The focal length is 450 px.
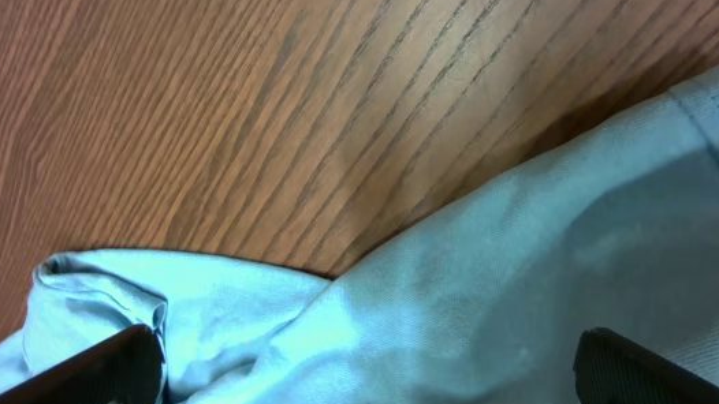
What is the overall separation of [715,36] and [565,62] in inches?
1.59

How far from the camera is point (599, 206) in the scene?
14.0 cm

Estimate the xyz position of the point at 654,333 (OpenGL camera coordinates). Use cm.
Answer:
(9.1, -4.1, -13.5)

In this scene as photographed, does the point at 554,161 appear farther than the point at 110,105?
No

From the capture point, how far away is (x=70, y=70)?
21.6 centimetres

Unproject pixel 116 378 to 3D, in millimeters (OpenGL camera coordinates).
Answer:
(-43, -32, -81)

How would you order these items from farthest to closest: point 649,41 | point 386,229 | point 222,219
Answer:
point 222,219
point 386,229
point 649,41

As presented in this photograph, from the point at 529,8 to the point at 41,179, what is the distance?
0.851ft

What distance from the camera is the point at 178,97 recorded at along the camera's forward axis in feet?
0.649

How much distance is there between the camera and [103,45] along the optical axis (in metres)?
0.205

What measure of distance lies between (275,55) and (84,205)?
145 mm

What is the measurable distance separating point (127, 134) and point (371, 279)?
0.454 ft

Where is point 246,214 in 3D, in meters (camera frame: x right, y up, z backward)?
(-0.051, -0.006, -0.203)

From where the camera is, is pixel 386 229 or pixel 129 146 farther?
pixel 129 146

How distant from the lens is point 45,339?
0.259 m

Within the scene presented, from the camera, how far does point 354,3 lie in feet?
0.520

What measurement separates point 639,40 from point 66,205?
276 mm

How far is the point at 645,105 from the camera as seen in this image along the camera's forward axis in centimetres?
12.9

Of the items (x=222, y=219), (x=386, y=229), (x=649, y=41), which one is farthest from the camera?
(x=222, y=219)

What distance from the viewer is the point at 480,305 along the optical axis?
0.162m

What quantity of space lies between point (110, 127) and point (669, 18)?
0.765ft

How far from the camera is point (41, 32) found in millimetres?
216

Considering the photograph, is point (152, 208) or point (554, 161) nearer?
point (554, 161)
